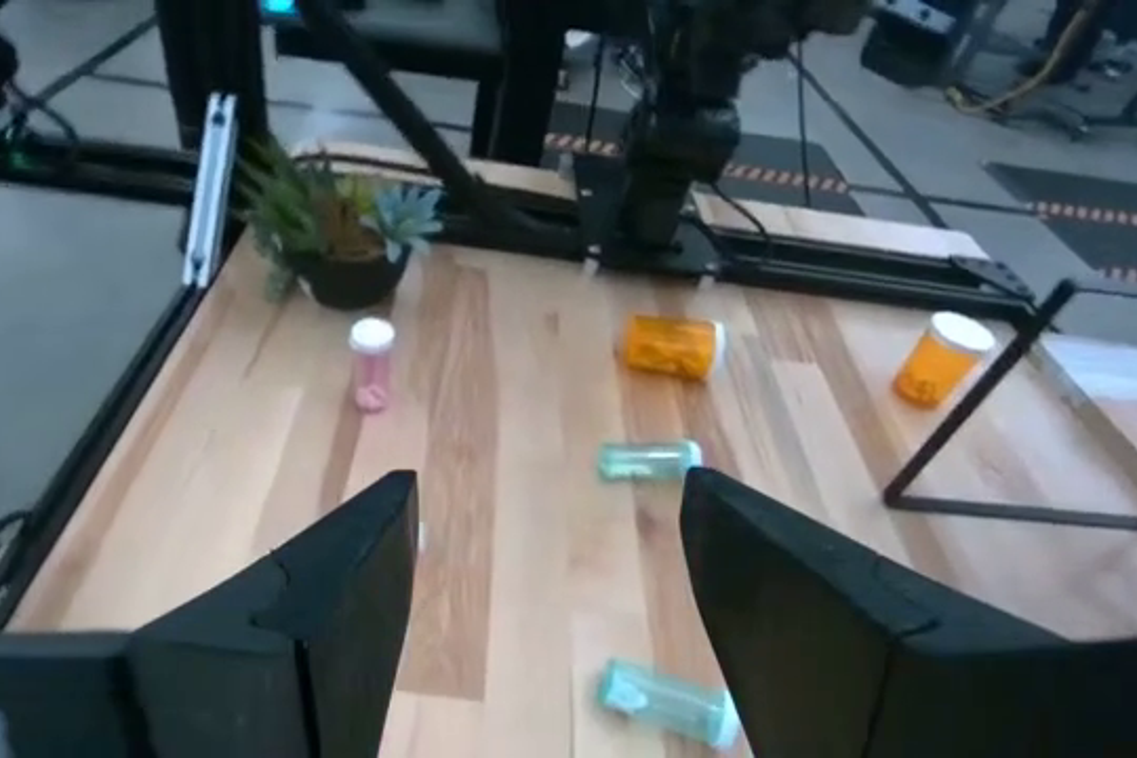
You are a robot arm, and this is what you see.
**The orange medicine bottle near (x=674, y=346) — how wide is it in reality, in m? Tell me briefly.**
Maybe 0.039 m.

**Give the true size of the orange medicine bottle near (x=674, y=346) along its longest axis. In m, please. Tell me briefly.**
Approximately 0.072 m.

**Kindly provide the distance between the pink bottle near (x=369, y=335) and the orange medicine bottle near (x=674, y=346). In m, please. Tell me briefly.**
0.229 m

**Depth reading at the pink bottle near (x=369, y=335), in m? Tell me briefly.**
0.421 m or so.

